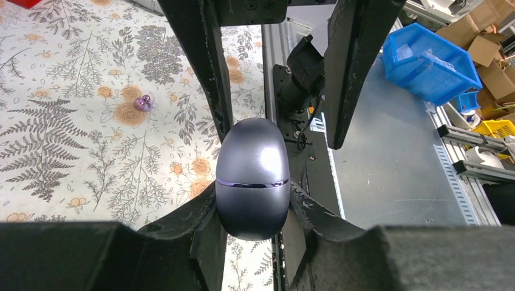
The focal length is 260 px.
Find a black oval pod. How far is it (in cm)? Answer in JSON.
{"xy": [252, 169], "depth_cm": 8.6}
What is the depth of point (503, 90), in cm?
252.6
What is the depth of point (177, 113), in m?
0.446
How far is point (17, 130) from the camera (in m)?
0.344
